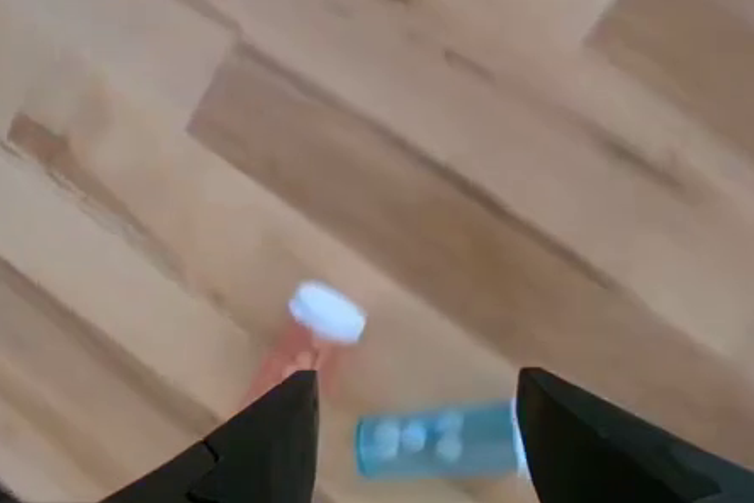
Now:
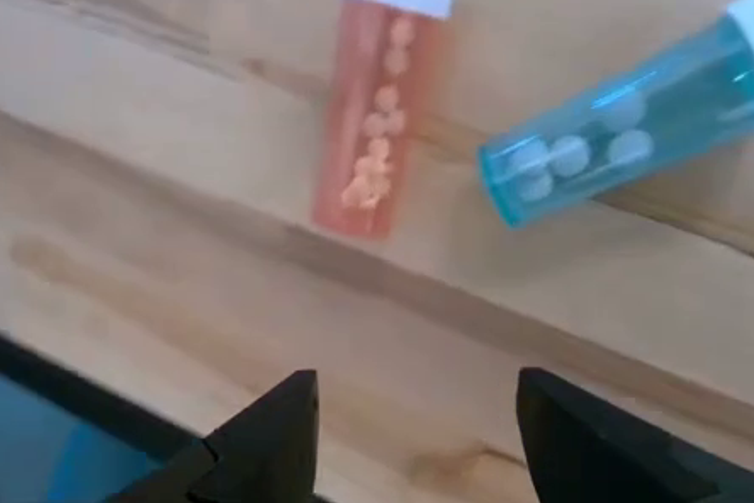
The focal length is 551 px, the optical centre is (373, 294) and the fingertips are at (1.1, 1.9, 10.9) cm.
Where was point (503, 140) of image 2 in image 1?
[376, 418]
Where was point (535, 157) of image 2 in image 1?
[393, 433]
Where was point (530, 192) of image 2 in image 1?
[384, 456]
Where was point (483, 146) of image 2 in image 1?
[362, 416]
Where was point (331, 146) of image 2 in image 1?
[259, 375]
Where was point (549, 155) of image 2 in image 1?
[401, 434]
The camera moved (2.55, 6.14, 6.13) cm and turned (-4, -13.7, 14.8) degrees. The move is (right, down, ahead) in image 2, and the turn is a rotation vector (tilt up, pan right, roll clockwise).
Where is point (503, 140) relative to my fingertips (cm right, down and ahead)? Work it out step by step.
In image 1: (376, 418)
Lens distortion: small
Corrected for the turn = (376, 418) rotated by (4, 13.7, -14.8) degrees = (536, 360)
Disparity in y = 360 - 140 = 220 px
Pixels from centre = 360 - 294 = 66 px
Depth = (focal length · move down - pixels from centre · move ahead) / disparity = (551 · 6.14 - 66 · 6.13) / 220 = (3383.14 - 404.58) / 220 = 2978.56 / 220 = 13.5 cm
Right of the camera = (x - centre x) · depth / focal length = (503 - 373) · 13.5 / 551 = 3.2 cm
Down from the camera = (y - centre y) · depth / focal length = (140 - 294) · 13.5 / 551 = -3.8 cm
From the fingertips = (right, down, depth) - fingertips = (3.2, -3.8, 13.5) - (1.1, 1.9, 10.9) = (2.1, -5.7, 2.6) cm
Would the fingertips close on that exact spot? no
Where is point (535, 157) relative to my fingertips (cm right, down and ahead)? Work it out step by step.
In image 1: (393, 433)
Lens distortion: small
Corrected for the turn = (393, 433) rotated by (4, 13.7, -14.8) degrees = (558, 371)
Disparity in y = 371 - 157 = 214 px
Pixels from centre = 371 - 294 = 77 px
Depth = (focal length · move down - pixels from centre · move ahead) / disparity = (551 · 6.14 - 77 · 6.13) / 214 = (3383.14 - 472.01) / 214 = 2911.13 / 214 = 13.6 cm
Right of the camera = (x - centre x) · depth / focal length = (535 - 373) · 13.6 / 551 = 4.0 cm
Down from the camera = (y - centre y) · depth / focal length = (157 - 294) · 13.6 / 551 = -3.4 cm
From the fingertips = (right, down, depth) - fingertips = (4.0, -3.4, 13.6) - (1.1, 1.9, 10.9) = (2.9, -5.3, 2.7) cm
Would the fingertips close on that exact spot? no
